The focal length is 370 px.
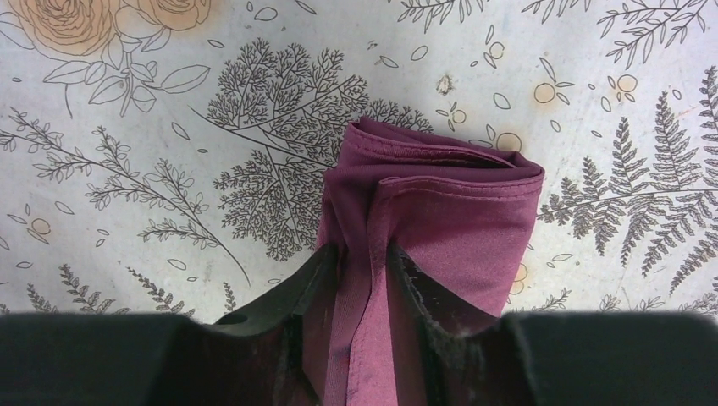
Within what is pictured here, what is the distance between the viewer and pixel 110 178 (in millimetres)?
152

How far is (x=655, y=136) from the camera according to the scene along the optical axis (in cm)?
15.3

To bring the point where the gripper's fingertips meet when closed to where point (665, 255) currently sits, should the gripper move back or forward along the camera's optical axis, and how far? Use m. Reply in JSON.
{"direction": "forward", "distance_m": 0.020}

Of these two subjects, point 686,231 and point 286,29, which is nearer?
point 286,29

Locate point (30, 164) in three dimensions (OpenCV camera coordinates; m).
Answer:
(-0.136, -0.018, 0.149)

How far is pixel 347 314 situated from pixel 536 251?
0.090 meters

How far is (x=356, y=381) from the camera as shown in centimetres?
16.8

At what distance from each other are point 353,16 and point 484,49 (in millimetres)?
52

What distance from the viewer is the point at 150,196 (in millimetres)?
154

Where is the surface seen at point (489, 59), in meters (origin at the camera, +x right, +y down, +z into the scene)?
(0.050, -0.058, 0.143)

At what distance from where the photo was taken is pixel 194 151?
0.149 metres

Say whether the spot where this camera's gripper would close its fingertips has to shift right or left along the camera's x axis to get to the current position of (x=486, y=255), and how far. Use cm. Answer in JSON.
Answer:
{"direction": "right", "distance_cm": 5.3}

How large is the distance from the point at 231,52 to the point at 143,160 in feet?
0.188

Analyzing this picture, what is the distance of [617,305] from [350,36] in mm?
175

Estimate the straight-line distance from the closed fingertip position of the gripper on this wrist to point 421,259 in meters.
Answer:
0.026

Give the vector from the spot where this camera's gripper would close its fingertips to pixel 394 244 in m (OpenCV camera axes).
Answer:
(0.013, -0.004, -0.007)

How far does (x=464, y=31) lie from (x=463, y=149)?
4.5 centimetres

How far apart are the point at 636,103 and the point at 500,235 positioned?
78 mm

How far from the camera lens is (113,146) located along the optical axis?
0.148m

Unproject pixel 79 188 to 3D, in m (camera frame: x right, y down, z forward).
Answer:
(-0.119, -0.008, 0.152)

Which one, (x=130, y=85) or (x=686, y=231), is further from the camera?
(x=686, y=231)

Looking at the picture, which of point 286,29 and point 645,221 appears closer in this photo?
point 286,29

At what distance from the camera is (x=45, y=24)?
13.5 cm

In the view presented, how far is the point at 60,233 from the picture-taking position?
0.158 meters

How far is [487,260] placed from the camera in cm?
15.6
